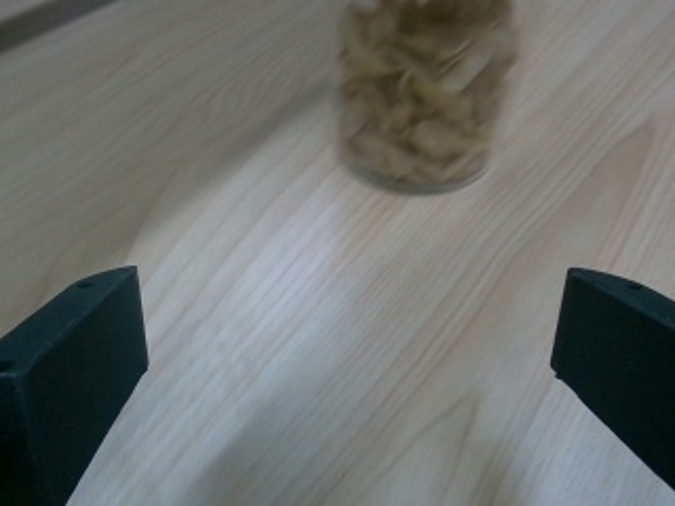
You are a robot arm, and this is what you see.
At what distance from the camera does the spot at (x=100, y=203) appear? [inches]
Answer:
Approximately 7.2 inches.
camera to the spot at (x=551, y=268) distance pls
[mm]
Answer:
The depth is 159 millimetres.
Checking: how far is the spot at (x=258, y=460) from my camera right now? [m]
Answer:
About 0.121 metres.
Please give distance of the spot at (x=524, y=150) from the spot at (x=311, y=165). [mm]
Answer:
Around 90 millimetres, point to point.
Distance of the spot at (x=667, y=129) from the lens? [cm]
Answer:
It's 20.5 centimetres away.
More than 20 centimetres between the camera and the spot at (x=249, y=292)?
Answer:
no
